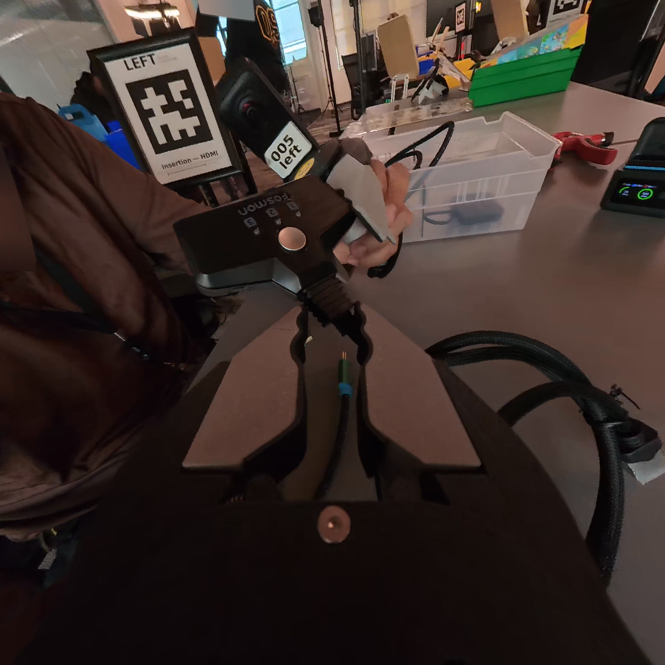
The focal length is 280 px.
Relative to the camera, is the framed sign at pixel [165, 108] farther off than the grey desk at pixel [539, 287]? (Y/N)
Y
Estimate how far from the lens the lit device screen at pixel [637, 192] is. A rough figure will do. Answer in a sentence.
It's roughly 13 inches from the lens.
Which object has the greater depth, the switch at pixel [259, 233] or the matching sticker at pixel [286, 151]? Tell me briefly.
Probably the matching sticker.
How far does the spot at pixel [572, 136] lie from the point of view of this shot? A rough figure will do. Answer in a sentence.
I'd estimate 21 inches.
